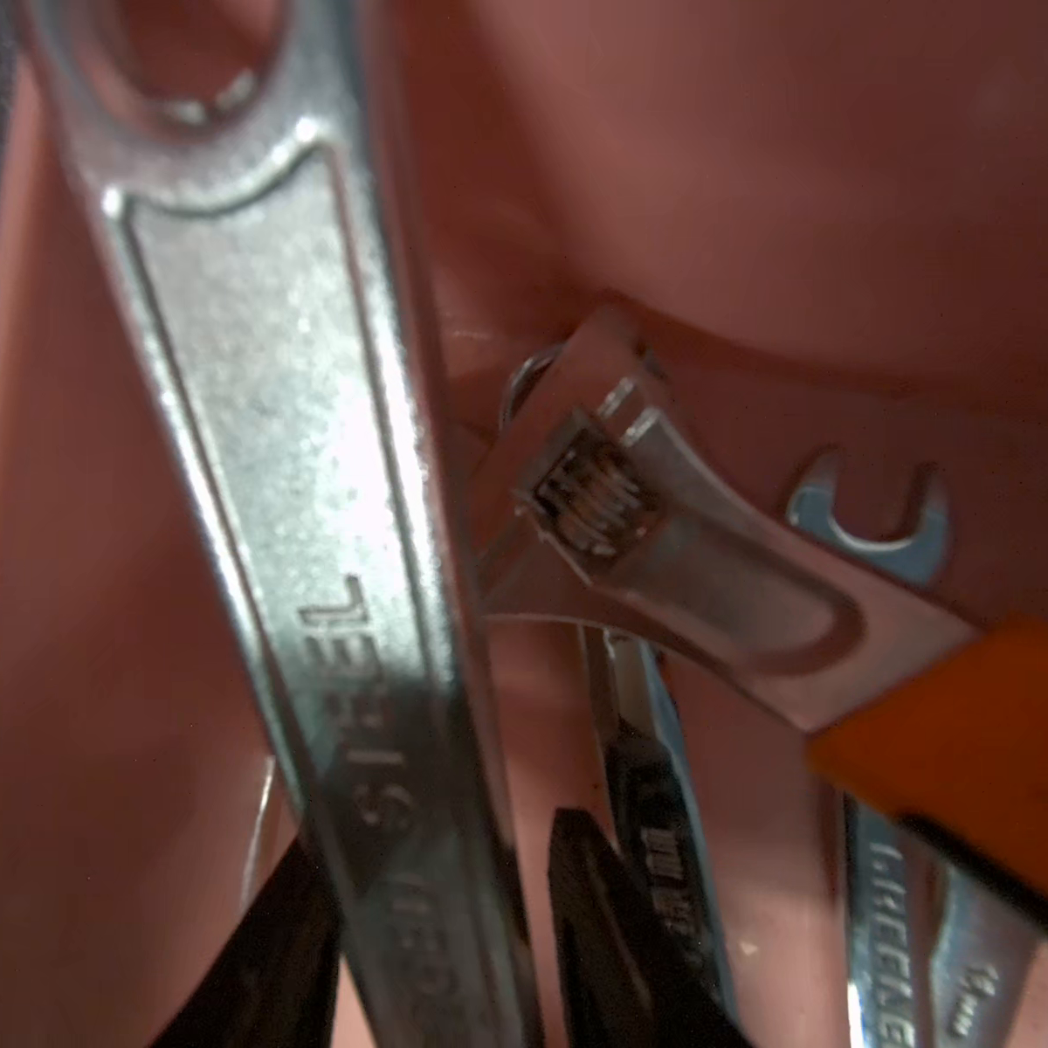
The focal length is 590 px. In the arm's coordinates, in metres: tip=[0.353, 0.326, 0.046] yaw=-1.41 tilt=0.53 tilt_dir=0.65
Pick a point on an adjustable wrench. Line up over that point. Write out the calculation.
Adjustable wrench: pixel (657, 542)
Where the gripper would land: (442, 848)
Gap right in the picture ≈ 0.032 m
Gap up in the picture ≈ 0.046 m
Picture right, in the arm's axes = (cos(yaw), sin(yaw)) = (cos(-1.41), sin(-1.41)) = (0.160, -0.987)
Picture up, in the arm's axes = (-sin(yaw), cos(yaw)) = (0.987, 0.160)
Move = gap right × picture right + gap up × picture up = 0.032 × (0.160, -0.987) + 0.046 × (0.987, 0.160) = (0.051, -0.024) m
Goal = tip + move = (0.353, 0.326) + (0.051, -0.024) = (0.404, 0.302) m
Length of the move = √(0.051² + (-0.024)²) = 0.056 m
Lined up before the move (within 0.02 m)? 0.056 ≥ 0.02, so no
